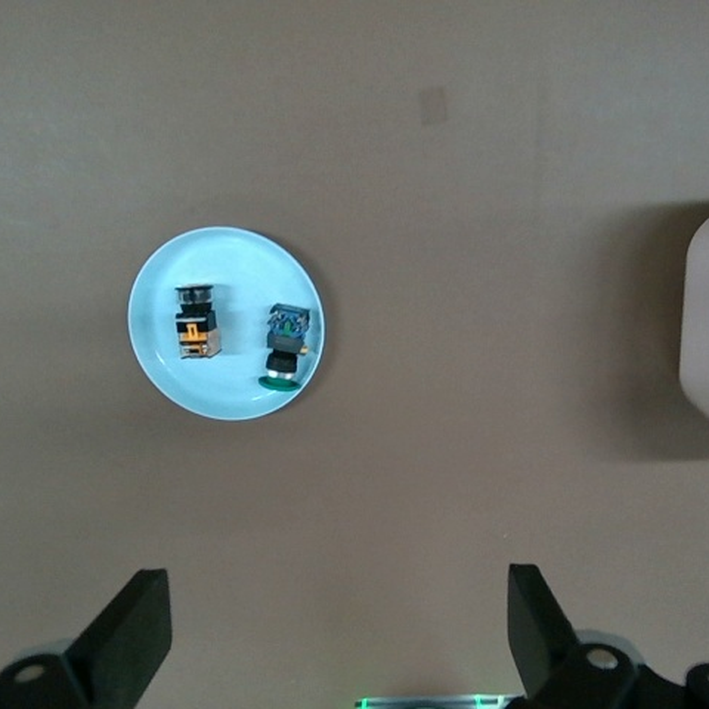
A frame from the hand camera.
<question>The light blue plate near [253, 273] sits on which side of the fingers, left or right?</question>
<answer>Left.</answer>
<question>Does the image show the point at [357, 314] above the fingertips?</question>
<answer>Yes.</answer>
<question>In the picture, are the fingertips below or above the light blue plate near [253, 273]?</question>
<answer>Below.</answer>
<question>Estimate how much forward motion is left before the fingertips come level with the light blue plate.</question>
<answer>Roughly 38.6 cm.</answer>
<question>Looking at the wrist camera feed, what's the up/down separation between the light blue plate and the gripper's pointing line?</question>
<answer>Up 11.1 cm.</answer>
